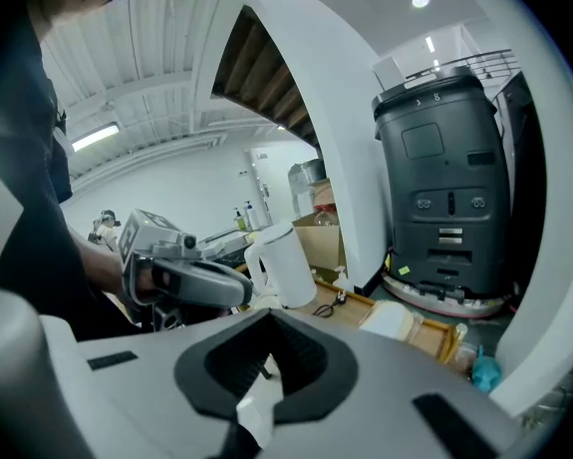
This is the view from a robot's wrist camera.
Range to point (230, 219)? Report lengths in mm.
I'd estimate 3033 millimetres.
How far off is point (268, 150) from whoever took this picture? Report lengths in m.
It's roughly 3.441 metres from the lens.
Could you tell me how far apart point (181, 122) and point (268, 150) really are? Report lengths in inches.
The distance is about 79.2 inches.
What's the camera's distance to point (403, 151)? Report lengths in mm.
Roughly 522 millimetres.
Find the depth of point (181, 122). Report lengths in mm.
Looks like 1906 millimetres.
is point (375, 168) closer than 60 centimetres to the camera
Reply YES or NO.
NO
